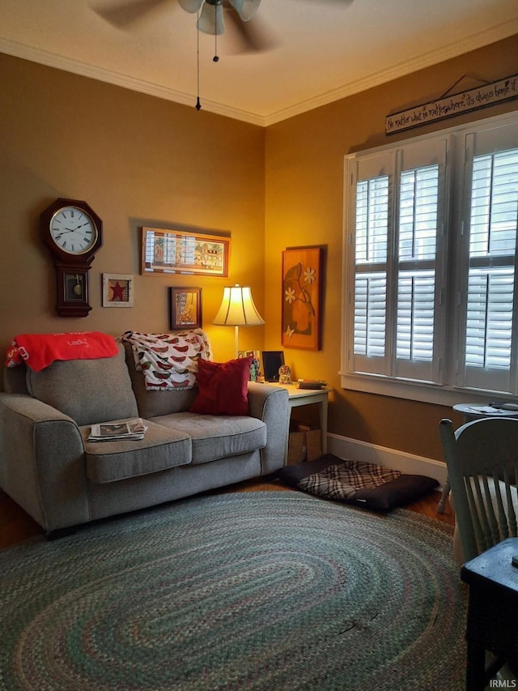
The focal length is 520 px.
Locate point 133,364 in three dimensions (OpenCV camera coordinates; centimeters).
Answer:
(-84, 13, 351)

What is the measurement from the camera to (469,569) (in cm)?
99

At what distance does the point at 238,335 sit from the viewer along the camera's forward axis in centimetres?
429

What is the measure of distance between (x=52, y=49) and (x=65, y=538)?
2872mm

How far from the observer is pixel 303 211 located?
4164 millimetres

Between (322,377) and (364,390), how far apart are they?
43cm

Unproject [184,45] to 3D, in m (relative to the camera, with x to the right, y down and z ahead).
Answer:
(-0.45, -1.80, 3.13)

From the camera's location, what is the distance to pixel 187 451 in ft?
9.48

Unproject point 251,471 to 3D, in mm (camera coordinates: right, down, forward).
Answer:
(-50, 815, 3355)

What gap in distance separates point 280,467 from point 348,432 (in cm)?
67

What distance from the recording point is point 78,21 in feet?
9.37

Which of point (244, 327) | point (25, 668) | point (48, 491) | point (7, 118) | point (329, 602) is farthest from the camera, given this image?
point (244, 327)

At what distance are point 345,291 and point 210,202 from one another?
132 centimetres

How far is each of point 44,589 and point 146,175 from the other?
109 inches

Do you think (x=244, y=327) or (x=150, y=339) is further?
(x=244, y=327)

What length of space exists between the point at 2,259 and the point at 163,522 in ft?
6.10

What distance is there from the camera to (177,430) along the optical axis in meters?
3.00

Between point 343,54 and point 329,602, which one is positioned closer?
point 329,602

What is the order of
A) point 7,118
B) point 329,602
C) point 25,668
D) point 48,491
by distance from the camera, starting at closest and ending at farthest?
1. point 25,668
2. point 329,602
3. point 48,491
4. point 7,118

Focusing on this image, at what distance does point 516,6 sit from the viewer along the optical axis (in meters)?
2.70

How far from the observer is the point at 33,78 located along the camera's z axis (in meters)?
3.24

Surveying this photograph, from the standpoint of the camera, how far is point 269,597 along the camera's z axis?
2117mm

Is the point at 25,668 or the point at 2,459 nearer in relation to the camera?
the point at 25,668
